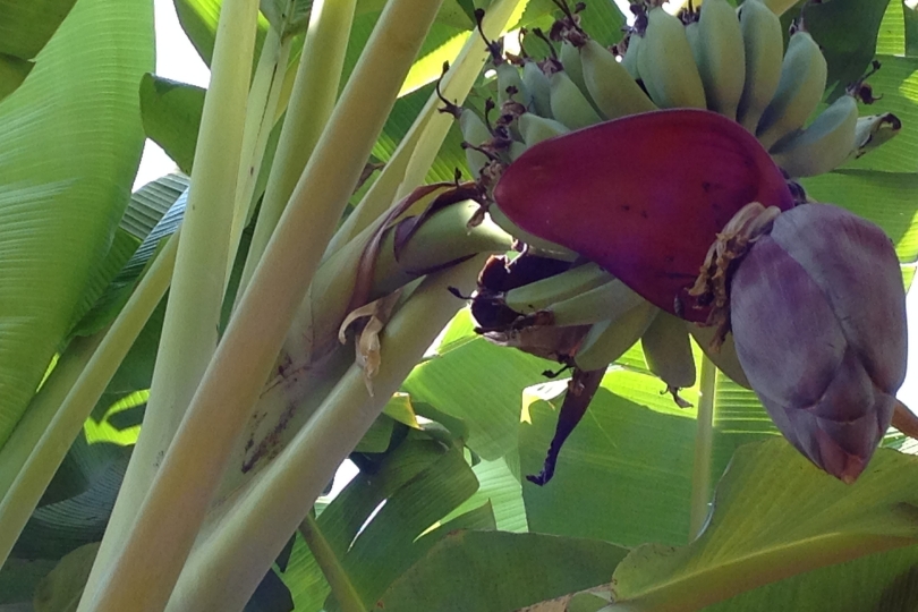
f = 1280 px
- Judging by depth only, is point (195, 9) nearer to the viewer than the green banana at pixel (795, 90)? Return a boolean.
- false
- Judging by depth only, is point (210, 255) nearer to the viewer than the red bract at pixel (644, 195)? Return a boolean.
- false
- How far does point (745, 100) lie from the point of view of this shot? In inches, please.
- about 39.7 in
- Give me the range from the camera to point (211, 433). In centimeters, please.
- about 95.6 cm
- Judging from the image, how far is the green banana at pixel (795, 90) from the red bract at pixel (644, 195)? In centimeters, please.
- about 19.3 cm
